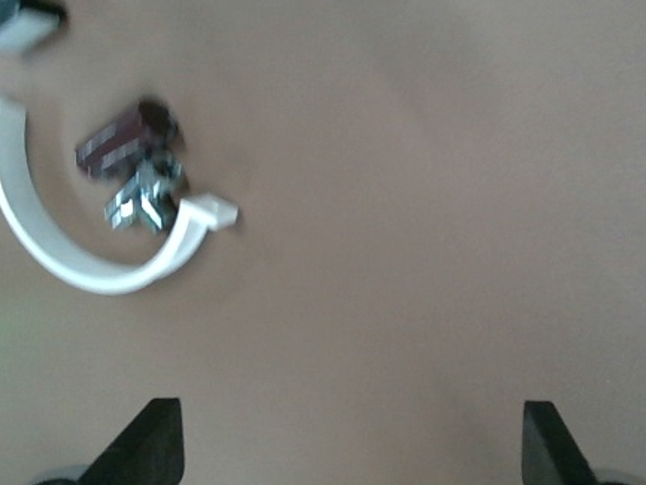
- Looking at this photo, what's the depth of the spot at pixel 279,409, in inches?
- It's about 15.7 in away.
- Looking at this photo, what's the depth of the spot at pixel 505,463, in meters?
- Around 0.343 m.
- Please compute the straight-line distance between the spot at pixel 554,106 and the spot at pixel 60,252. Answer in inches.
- Around 13.2 in, point to point.
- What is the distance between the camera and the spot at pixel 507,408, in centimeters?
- 33.2 cm.
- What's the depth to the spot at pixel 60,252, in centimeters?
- Its depth is about 41.9 cm.
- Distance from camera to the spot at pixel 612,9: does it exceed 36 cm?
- No.
